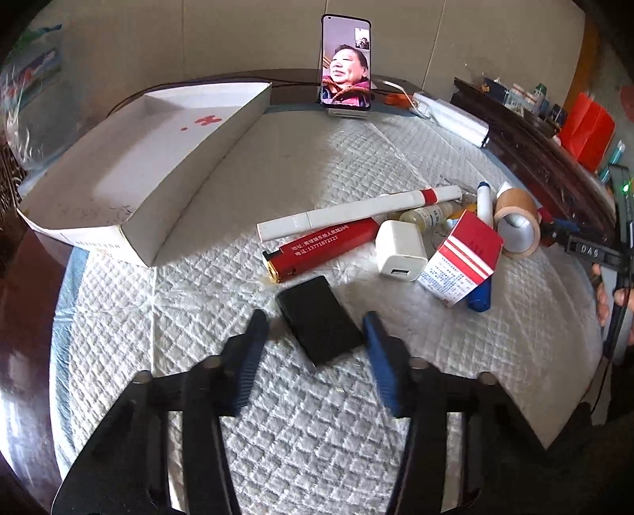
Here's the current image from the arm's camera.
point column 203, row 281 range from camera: 136mm
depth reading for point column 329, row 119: 289mm
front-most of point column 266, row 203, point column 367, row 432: Point column 367, row 432
